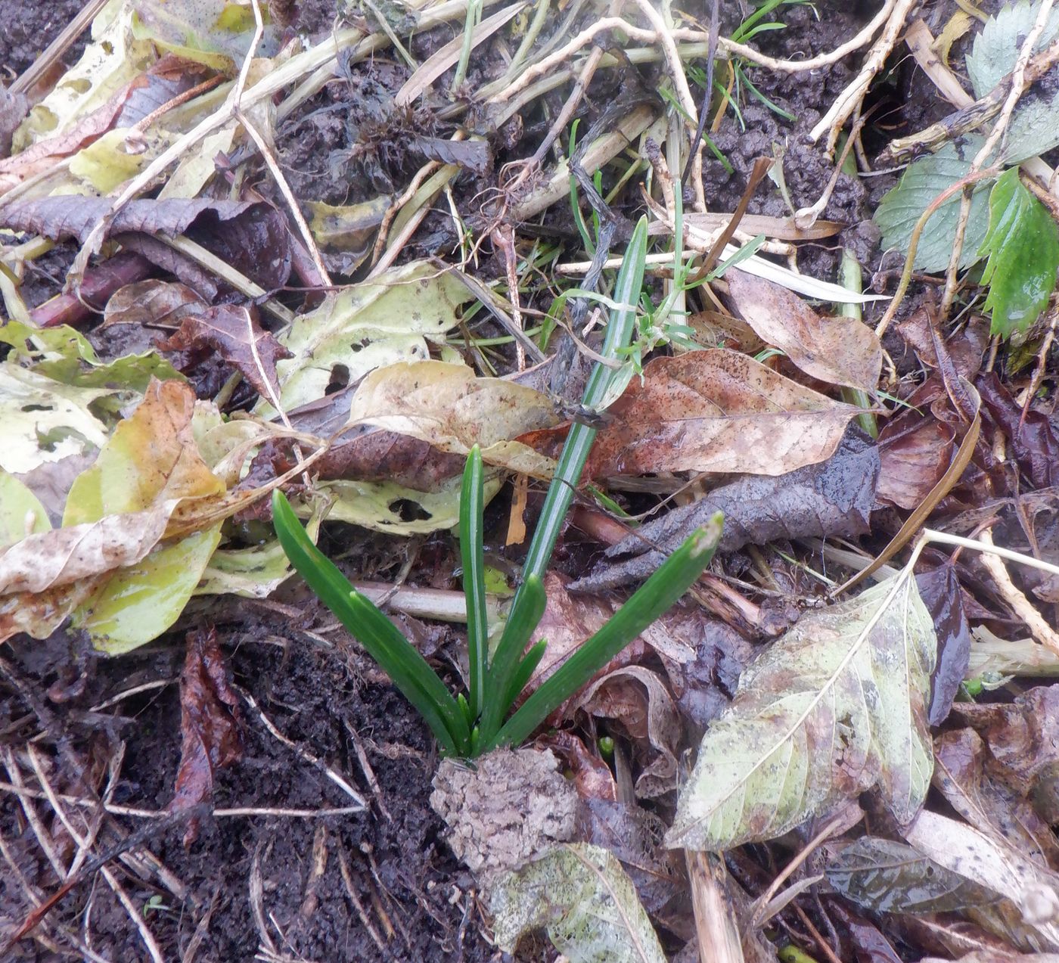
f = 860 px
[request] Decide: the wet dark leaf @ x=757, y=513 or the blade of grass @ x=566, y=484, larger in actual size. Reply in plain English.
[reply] The blade of grass is bigger in reality.
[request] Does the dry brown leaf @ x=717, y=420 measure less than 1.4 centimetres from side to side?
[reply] no
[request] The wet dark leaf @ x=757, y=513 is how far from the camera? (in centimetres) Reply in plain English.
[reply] Close to 23.5 centimetres.
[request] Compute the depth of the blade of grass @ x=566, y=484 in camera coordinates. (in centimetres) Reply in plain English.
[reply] Its depth is about 22.5 centimetres.
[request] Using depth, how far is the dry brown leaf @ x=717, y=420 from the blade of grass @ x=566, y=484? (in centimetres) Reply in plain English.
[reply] Best guess: 5.0 centimetres.
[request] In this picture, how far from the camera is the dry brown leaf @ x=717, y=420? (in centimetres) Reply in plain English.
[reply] Estimated at 24.2 centimetres.
